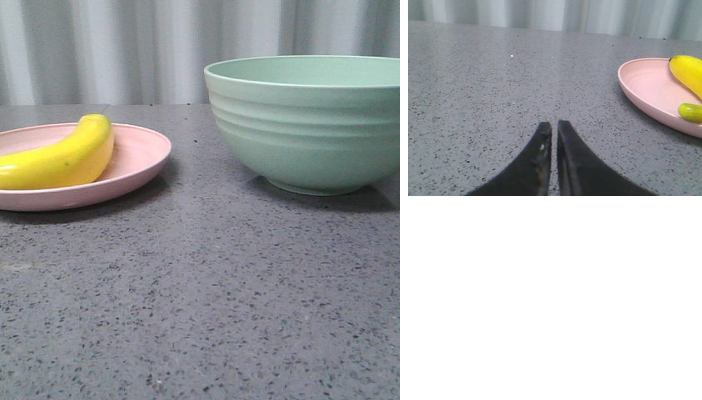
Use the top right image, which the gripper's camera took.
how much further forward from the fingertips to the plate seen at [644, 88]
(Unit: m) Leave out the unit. 0.221
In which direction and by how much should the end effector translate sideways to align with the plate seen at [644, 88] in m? right by 0.133
